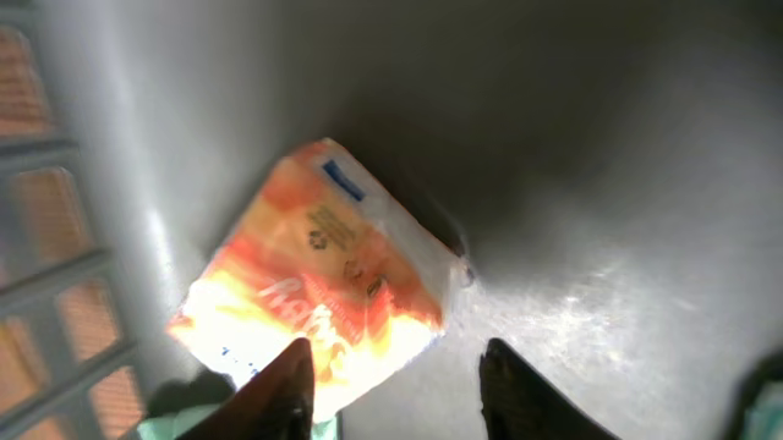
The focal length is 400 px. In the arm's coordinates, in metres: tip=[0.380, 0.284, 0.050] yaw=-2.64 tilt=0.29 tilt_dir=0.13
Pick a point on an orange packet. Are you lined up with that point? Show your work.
Orange packet: pixel (324, 275)
Going straight down, the gripper lands at: (390, 361)
Gap right in the image ≈ -0.016 m
Gap up in the image ≈ 0.020 m
Image right, in the arm's axes = (cos(yaw), sin(yaw)) = (cos(-2.64), sin(-2.64)) = (-0.877, -0.481)
Image up, in the arm's axes = (-sin(yaw), cos(yaw)) = (0.481, -0.877)
Move = gap right × image right + gap up × image up = -0.016 × (-0.877, -0.481) + 0.020 × (0.481, -0.877) = (0.024, -0.010) m
New position = tip + move = (0.380, 0.284) + (0.024, -0.010) = (0.404, 0.274) m
Distance to move = √(0.024² + (-0.010)²) = 0.026 m
Lined up (within 0.02 m)? 0.026 ≥ 0.02, so no
